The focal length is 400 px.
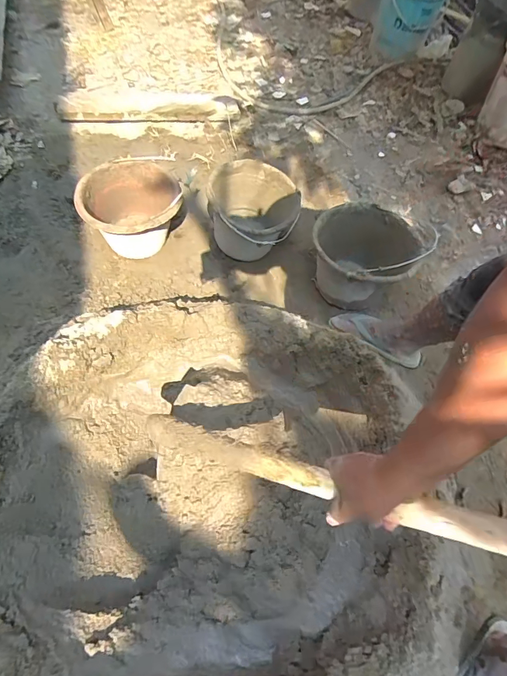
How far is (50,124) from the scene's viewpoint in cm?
175.5

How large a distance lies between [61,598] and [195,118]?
181.2 cm

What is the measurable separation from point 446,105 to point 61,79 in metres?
1.93

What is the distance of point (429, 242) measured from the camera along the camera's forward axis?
146.1cm

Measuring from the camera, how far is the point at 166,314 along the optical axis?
2.858 feet

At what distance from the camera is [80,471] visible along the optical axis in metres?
0.86

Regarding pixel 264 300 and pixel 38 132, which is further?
pixel 38 132

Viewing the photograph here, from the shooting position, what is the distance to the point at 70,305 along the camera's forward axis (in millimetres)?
1244

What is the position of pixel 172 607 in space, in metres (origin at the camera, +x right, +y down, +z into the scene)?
(-0.145, 0.480, 0.716)

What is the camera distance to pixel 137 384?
0.91 metres

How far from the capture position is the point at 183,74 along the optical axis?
2062mm

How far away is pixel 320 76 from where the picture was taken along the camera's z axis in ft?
6.58

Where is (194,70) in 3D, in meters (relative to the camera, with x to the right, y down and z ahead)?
(-0.310, -1.402, 2.104)

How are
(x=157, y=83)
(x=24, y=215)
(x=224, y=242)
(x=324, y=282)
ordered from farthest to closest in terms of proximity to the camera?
1. (x=157, y=83)
2. (x=24, y=215)
3. (x=224, y=242)
4. (x=324, y=282)

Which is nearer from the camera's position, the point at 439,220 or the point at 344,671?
the point at 344,671

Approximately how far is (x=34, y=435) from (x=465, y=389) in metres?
0.79

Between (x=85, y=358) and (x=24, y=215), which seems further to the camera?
(x=24, y=215)

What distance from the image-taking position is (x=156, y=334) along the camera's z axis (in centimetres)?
88.9

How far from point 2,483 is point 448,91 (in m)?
2.46

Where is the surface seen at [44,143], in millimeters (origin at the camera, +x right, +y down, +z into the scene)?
(-882, -820, 1697)

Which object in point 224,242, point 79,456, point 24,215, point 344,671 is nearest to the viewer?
point 344,671

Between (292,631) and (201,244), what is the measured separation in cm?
107.6

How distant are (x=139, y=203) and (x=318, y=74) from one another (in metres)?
1.31
